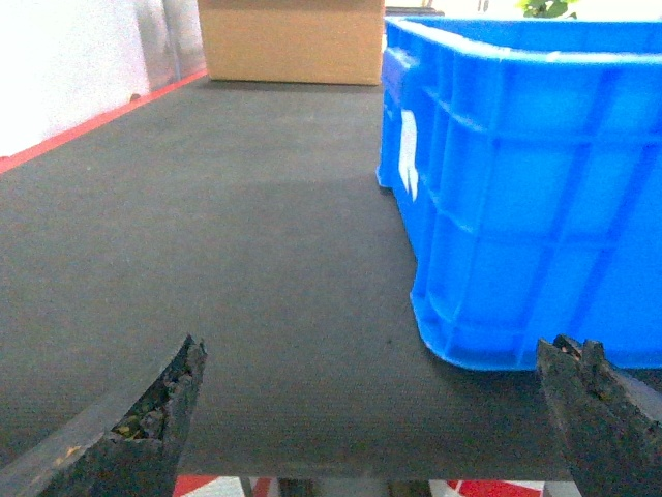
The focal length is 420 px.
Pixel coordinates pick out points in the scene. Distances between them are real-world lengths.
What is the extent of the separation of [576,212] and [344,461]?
16.7cm

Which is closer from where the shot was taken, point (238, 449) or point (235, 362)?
point (238, 449)

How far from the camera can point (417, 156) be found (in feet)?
0.909

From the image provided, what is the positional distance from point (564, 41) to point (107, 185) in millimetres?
530

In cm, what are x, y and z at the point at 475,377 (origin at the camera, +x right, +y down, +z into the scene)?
(8.0, 7.1, 24.8)

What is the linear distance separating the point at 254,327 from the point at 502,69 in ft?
0.681

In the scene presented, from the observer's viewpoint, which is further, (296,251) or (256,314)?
(296,251)

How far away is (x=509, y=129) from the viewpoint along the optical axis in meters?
0.165

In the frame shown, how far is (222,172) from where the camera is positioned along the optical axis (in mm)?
527

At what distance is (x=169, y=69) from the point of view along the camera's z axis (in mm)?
1067

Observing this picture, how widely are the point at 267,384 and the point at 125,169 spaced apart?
1.380 feet

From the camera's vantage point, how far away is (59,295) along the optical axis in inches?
12.12

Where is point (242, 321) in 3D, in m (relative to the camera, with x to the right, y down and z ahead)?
(-0.067, 0.043, 0.284)

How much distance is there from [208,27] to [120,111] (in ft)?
1.142

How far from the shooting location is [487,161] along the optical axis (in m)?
0.176

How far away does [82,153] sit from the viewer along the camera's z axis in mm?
595

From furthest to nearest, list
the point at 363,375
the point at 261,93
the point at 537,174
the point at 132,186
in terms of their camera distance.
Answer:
the point at 261,93 > the point at 132,186 > the point at 363,375 > the point at 537,174

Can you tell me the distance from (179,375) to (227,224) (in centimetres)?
33.0

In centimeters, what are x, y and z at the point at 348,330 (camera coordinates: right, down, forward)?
(0.5, 4.8, 27.9)

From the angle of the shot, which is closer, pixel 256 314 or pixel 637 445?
pixel 637 445

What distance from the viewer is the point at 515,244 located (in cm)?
19.6

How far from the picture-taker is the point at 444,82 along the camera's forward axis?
0.668 ft

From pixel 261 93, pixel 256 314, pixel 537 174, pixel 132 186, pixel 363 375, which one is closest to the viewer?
pixel 537 174
